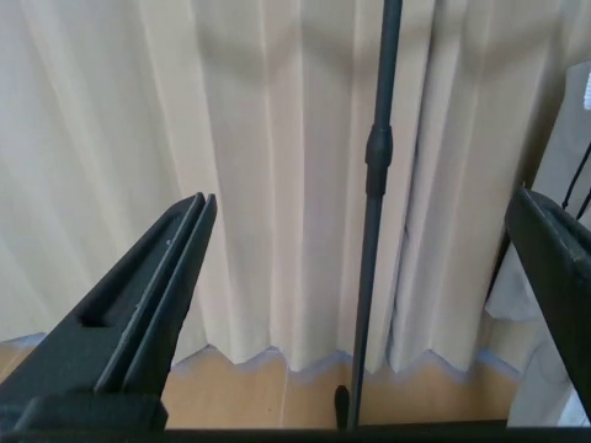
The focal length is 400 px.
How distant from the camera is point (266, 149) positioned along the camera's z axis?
799mm

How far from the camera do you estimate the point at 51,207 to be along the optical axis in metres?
0.919

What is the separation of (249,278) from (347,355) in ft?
1.343

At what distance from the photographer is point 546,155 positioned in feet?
2.055

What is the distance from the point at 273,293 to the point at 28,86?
2.211 ft

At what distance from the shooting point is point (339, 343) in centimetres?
115.1

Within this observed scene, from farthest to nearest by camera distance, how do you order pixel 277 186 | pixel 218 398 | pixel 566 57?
pixel 218 398 > pixel 277 186 > pixel 566 57

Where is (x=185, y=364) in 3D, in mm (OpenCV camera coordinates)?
(-321, 421, 1197)

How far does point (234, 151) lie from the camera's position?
0.779 m

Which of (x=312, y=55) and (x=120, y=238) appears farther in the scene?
(x=120, y=238)

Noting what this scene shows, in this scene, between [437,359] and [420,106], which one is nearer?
[420,106]

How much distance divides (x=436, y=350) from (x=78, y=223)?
98.3 centimetres

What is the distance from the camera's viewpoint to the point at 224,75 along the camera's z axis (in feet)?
2.282

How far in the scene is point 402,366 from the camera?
3.580 ft

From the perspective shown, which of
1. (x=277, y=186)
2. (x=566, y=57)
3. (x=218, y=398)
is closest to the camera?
(x=566, y=57)

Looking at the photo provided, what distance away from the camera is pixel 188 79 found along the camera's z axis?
69.3 centimetres

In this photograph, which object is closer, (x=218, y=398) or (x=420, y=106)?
(x=420, y=106)

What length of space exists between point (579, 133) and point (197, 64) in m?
0.601

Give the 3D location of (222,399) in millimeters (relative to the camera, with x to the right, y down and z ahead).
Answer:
(-198, 485, 1103)

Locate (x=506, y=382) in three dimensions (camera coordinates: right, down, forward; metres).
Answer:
(0.598, 0.457, 1.077)

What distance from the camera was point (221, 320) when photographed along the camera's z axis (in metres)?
1.111

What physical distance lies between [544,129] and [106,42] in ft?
2.558

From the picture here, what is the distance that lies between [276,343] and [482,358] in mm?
606
